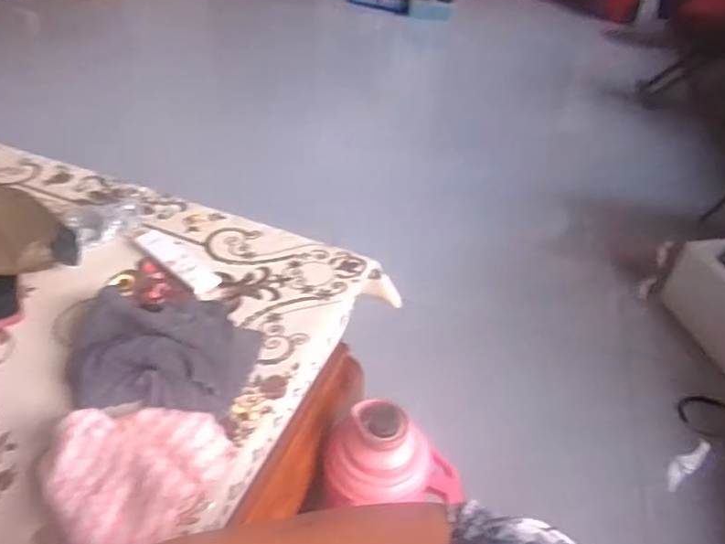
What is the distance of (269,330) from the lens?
0.661 metres

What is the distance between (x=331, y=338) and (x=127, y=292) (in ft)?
0.845

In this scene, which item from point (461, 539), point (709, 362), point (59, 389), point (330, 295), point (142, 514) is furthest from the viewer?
point (709, 362)

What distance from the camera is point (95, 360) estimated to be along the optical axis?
1.877 feet

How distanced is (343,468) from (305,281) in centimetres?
25.9

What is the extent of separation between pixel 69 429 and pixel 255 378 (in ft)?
0.609

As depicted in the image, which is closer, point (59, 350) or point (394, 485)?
point (59, 350)

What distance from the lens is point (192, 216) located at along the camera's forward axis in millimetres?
817

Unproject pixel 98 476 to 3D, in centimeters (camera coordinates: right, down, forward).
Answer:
(-22.5, 17.4, 47.6)

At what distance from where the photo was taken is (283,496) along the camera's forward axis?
745 millimetres

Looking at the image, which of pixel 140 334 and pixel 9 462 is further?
pixel 140 334

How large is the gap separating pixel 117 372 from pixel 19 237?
0.233m

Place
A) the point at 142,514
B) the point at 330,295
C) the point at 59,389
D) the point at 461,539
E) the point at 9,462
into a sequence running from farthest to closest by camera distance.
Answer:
the point at 330,295 → the point at 59,389 → the point at 9,462 → the point at 142,514 → the point at 461,539

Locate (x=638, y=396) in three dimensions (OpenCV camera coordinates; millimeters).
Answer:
(727, 329, 1521)

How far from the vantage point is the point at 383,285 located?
2.675 feet

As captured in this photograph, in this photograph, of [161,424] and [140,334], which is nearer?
[161,424]

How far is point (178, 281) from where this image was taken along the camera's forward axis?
0.700 meters

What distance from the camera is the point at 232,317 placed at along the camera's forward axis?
67.4 centimetres

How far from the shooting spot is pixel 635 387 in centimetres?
152.5

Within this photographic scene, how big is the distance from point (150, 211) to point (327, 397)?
376mm

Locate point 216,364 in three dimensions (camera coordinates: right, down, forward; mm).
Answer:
(-154, 97, 592)

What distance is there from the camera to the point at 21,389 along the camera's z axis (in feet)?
1.881

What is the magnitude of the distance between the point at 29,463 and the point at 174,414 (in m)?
0.135
